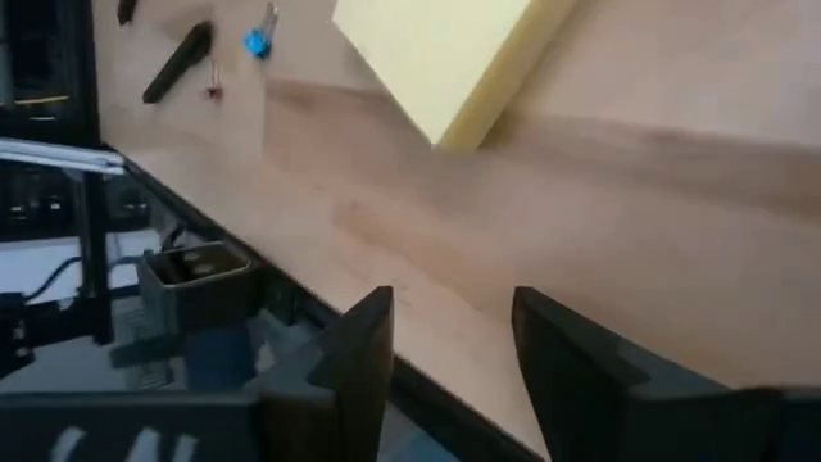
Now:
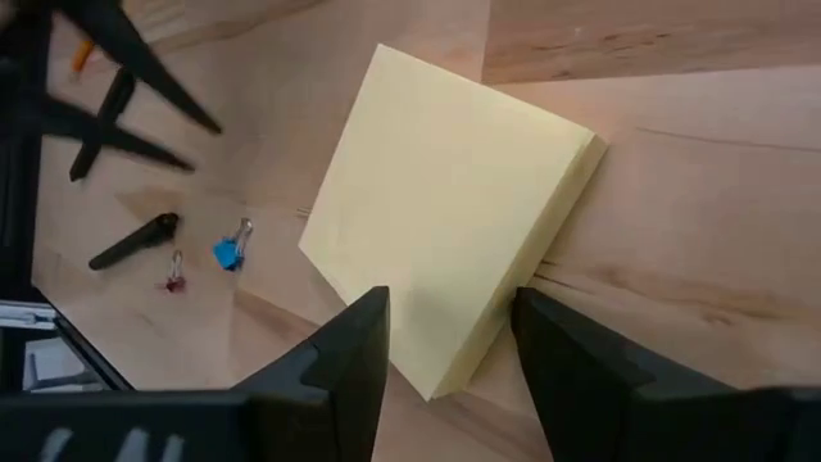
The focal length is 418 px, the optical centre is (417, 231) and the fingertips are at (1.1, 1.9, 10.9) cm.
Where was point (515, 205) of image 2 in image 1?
out of view
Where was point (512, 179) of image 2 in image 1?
out of view
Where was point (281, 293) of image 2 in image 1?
[306, 68]
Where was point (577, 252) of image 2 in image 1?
out of view
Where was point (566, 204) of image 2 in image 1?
out of view
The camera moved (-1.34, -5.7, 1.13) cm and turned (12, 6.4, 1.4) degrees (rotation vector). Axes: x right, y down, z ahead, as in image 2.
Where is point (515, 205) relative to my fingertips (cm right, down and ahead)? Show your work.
Match in image 1: out of view, so can't triangulate
Estimated depth ~ 9.6 cm
Right of the camera = (x - centre x) * depth / focal length = (515 - 417) * 9.6 / 418 = 2.3 cm
Down from the camera = (y - centre y) * depth / focal length = (205 - 231) * 9.6 / 418 = -0.6 cm
From the fingertips = (right, down, depth) - fingertips = (2.3, -0.6, 9.6) - (1.1, 1.9, 10.9) = (1.2, -2.5, -1.3) cm
Would the fingertips close on that exact spot? no
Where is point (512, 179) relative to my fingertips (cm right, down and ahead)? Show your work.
Match in image 1: out of view, so can't triangulate
Estimated depth ~ 9.6 cm
Right of the camera = (x - centre x) * depth / focal length = (512 - 417) * 9.6 / 418 = 2.2 cm
Down from the camera = (y - centre y) * depth / focal length = (179 - 231) * 9.6 / 418 = -1.2 cm
From the fingertips = (right, down, depth) - fingertips = (2.2, -1.2, 9.6) - (1.1, 1.9, 10.9) = (1.1, -3.1, -1.3) cm
Would the fingertips close on that exact spot? no
